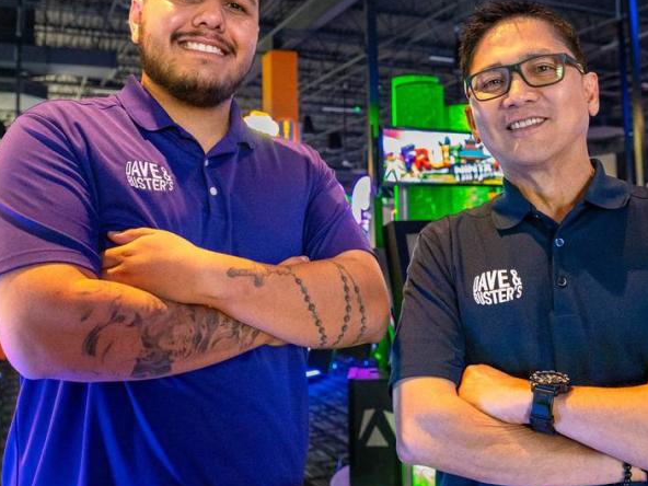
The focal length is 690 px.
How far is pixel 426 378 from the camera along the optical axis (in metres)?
1.37

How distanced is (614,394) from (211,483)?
0.70 m

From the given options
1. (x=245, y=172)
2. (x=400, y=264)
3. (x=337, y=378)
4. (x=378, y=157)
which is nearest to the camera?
(x=245, y=172)

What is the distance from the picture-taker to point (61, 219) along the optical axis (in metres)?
1.16

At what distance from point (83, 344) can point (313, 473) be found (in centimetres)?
383

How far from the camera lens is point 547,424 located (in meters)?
1.22

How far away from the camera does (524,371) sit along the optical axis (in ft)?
4.38

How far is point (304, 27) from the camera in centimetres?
1132

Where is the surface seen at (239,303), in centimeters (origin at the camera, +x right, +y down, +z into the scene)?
(-14, 10, 119)

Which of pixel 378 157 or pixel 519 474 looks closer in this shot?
pixel 519 474

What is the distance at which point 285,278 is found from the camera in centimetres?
127

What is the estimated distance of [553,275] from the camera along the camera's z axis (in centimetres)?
135

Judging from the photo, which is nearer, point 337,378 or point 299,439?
point 299,439

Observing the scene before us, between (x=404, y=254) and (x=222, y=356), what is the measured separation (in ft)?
4.53

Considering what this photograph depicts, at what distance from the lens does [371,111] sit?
11.9ft

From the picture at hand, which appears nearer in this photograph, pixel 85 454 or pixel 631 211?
pixel 85 454

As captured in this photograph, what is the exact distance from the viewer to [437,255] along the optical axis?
1.48 meters

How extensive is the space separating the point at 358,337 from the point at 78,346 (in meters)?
0.52

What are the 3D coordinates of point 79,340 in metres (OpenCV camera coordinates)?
(-0.38, 0.15, 1.10)

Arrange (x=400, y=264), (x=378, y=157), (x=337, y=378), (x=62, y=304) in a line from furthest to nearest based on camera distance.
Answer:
1. (x=337, y=378)
2. (x=378, y=157)
3. (x=400, y=264)
4. (x=62, y=304)

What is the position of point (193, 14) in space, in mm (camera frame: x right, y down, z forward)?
(-249, -436, 1311)

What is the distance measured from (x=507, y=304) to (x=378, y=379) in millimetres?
2722

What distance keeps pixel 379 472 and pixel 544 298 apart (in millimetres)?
2950
